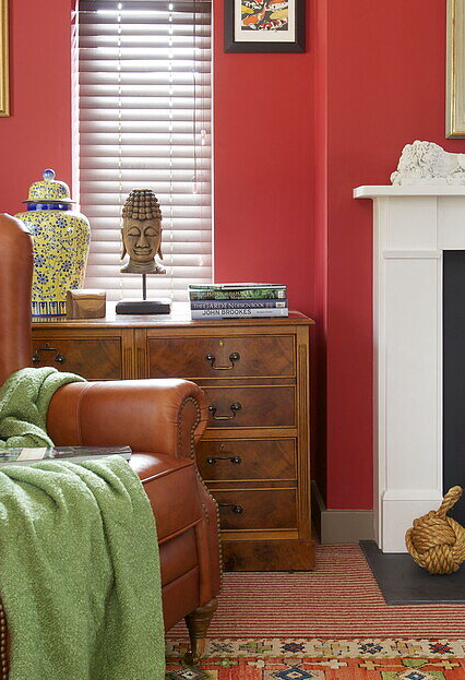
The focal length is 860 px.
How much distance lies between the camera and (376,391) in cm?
306

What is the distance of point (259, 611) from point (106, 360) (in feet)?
2.97

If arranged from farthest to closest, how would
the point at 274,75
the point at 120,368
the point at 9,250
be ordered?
1. the point at 274,75
2. the point at 120,368
3. the point at 9,250

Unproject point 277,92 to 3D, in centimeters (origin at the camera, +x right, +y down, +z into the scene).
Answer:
(18, -99, 336)

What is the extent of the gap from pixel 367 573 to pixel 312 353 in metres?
0.88

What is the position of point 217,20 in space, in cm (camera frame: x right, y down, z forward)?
(-6, -127, 333)

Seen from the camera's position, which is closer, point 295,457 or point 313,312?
point 295,457

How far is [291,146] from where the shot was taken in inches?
133

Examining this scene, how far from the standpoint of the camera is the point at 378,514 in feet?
9.93

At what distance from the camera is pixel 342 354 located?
311 centimetres

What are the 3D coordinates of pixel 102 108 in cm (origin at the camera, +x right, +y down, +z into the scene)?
(-54, -96, 348)

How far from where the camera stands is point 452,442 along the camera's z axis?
3072 millimetres

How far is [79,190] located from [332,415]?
1.38 meters

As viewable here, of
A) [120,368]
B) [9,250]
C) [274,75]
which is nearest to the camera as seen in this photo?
[9,250]

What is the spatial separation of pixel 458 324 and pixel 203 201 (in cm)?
116

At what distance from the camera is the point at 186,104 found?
138 inches

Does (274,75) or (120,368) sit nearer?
(120,368)

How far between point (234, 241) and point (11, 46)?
1175 mm

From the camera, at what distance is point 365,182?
304cm

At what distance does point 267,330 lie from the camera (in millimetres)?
2805

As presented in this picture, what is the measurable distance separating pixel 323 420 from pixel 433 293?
64 centimetres

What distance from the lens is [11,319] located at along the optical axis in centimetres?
232
